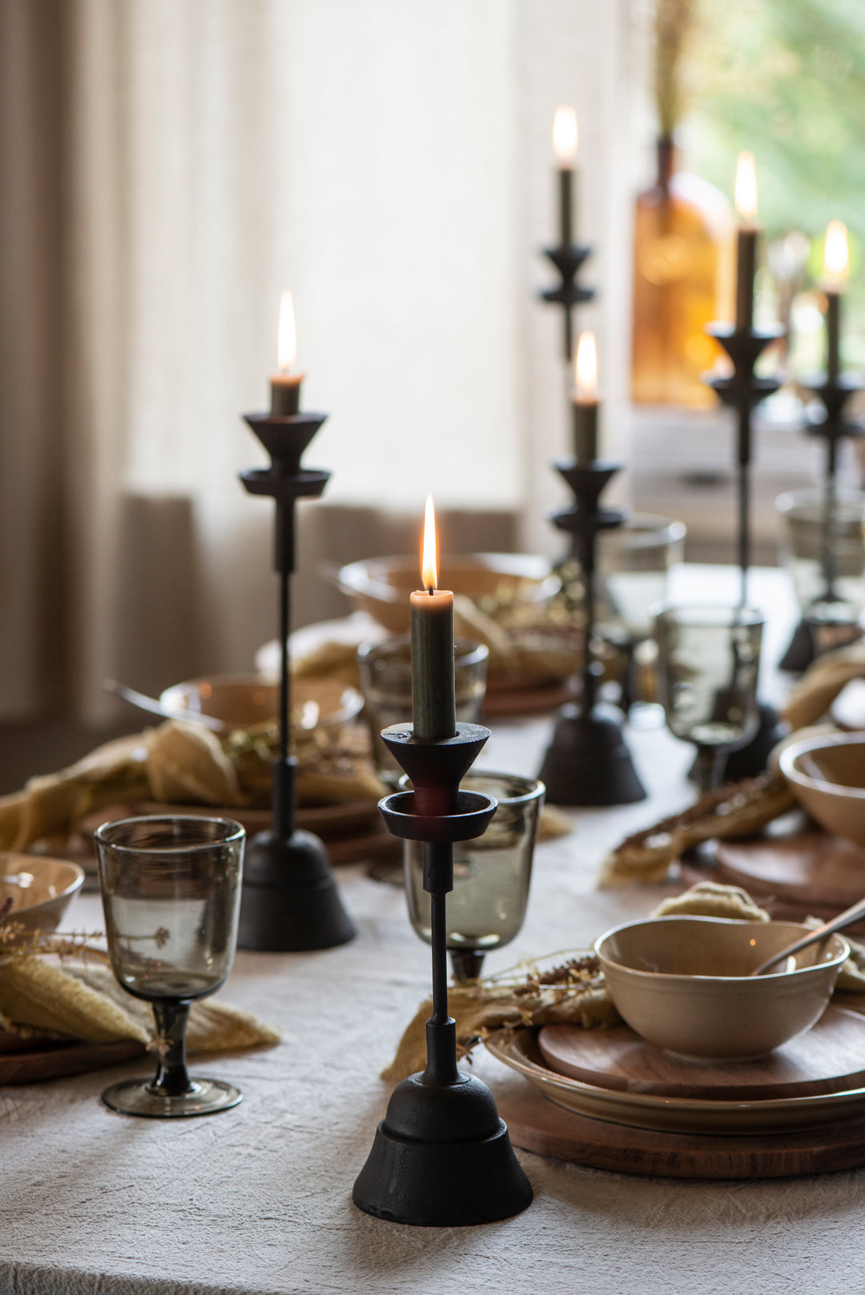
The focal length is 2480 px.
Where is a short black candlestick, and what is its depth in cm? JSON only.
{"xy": [288, 850], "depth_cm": 136.1}
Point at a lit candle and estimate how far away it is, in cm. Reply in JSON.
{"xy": [431, 647], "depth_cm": 99.3}
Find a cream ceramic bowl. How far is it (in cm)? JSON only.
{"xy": [718, 984], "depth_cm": 109.9}
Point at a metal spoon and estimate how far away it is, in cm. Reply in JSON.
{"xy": [159, 707], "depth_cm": 164.0}
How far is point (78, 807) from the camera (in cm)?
153.2
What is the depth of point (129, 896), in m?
1.12
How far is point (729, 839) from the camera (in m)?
1.50
